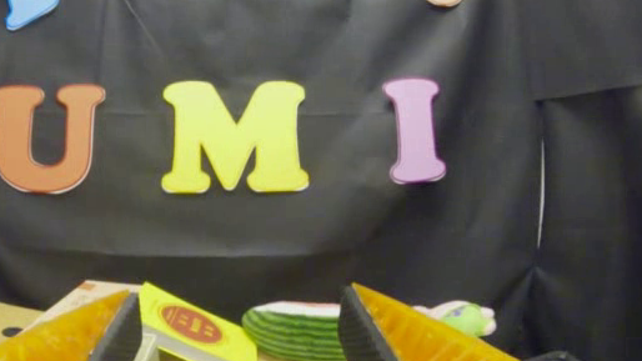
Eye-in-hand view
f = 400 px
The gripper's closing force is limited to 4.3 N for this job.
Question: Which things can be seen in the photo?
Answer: Colourful letters, black cloth, yellow box, green striped object, soft-looking green and white item, gripper fingers.

Question: Which of the yellow panel at pixel x=195, y=335 and the spot at pixel x=496, y=3 is the camera farther from? Use a full sentence.
Answer: In this photo, of the yellow panel at pixel x=195, y=335 and the spot at pixel x=496, y=3, the more distant one is the spot at pixel x=496, y=3.

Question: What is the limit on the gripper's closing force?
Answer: 4.3 N

Question: Of the two, the spot at pixel x=71, y=225 and the spot at pixel x=169, y=346, which is closest to the camera? Use a full sentence.
Answer: Measured from the camera, the closer of the spot at pixel x=71, y=225 and the spot at pixel x=169, y=346 is the spot at pixel x=169, y=346.

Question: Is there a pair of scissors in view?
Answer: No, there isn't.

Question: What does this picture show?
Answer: A robot gripper's two orange fingers reach toward some colourful objects in front of a black cloth with colourful letters on it.

